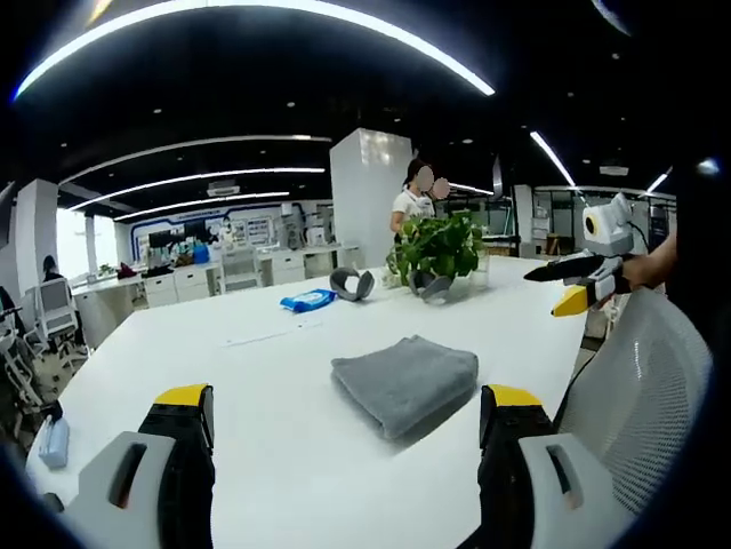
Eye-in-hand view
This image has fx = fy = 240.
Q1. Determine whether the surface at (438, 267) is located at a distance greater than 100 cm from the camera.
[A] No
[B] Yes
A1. A

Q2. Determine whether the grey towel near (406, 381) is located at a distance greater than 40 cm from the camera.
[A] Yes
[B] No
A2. B

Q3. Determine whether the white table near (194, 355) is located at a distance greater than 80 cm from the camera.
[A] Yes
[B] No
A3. B

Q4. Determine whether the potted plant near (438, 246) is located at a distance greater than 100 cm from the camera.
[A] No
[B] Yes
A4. A

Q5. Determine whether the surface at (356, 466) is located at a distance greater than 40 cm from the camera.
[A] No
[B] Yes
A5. A

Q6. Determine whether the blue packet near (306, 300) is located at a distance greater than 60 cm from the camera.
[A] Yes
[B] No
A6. A

